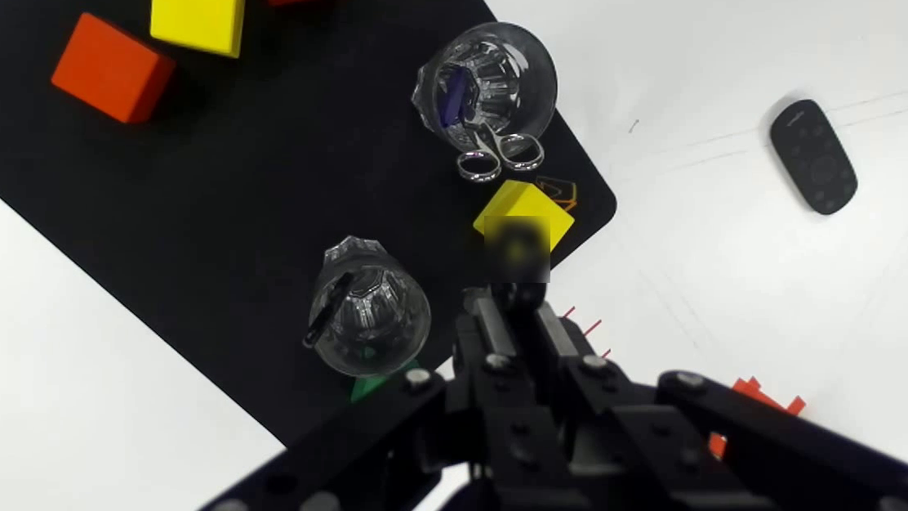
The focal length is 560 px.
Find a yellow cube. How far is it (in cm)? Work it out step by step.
Position in the image: (196, 1)
Edge pixels: (151, 11), (242, 17)
Size in the image = √((242 − 151)² + (17 − 11)²) = 91 px
Real size ≈ 5.5 cm
Depth = focal length × real size ÷ size in the image = 560 × 5.5 ÷ 91 = 33.8 cm
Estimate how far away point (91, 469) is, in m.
0.487
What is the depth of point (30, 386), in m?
0.457
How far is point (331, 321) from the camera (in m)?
0.358
